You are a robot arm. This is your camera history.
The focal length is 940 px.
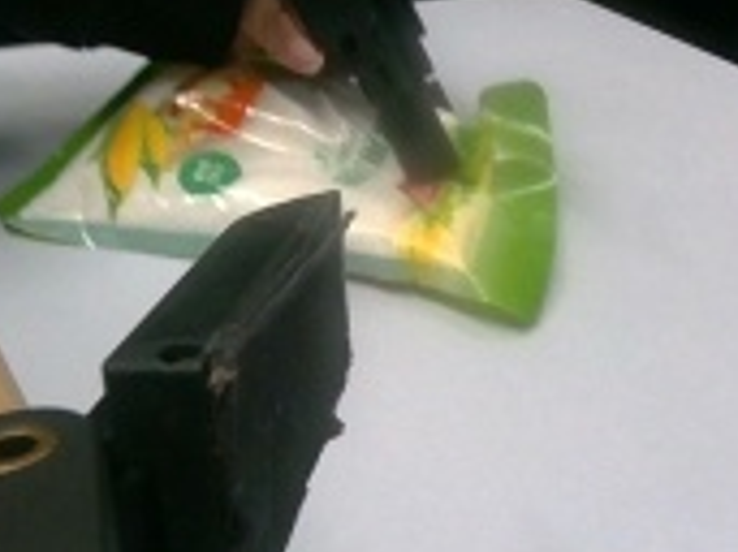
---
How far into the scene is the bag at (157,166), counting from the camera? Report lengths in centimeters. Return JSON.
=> {"value_cm": 41.6}
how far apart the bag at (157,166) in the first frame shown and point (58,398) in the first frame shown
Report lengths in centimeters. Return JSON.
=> {"value_cm": 12.3}
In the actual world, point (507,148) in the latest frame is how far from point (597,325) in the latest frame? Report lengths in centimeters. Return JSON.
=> {"value_cm": 10.0}
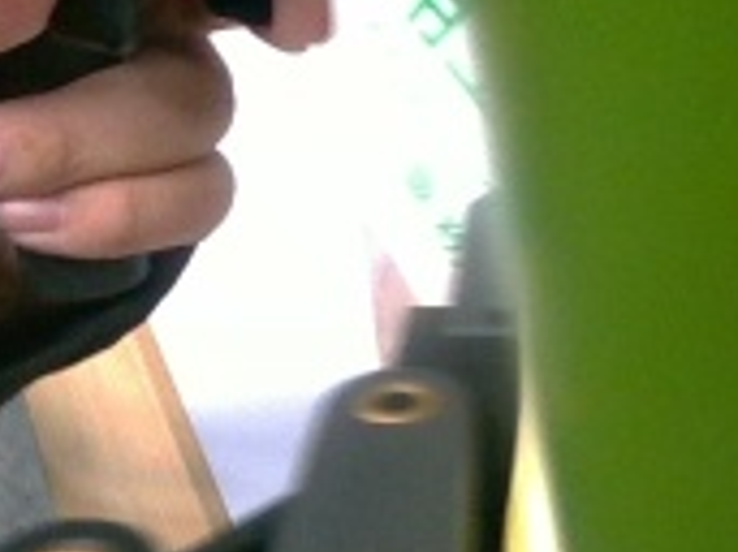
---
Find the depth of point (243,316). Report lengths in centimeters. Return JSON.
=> {"value_cm": 40.6}
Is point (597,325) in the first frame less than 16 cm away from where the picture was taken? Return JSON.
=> {"value": false}
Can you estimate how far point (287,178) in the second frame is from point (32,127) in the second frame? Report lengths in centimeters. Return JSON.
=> {"value_cm": 30.9}
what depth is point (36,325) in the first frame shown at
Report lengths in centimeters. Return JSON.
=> {"value_cm": 36.4}
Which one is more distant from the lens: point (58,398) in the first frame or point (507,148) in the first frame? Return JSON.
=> {"value": "point (507,148) in the first frame"}
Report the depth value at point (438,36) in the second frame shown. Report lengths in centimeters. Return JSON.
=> {"value_cm": 10.5}
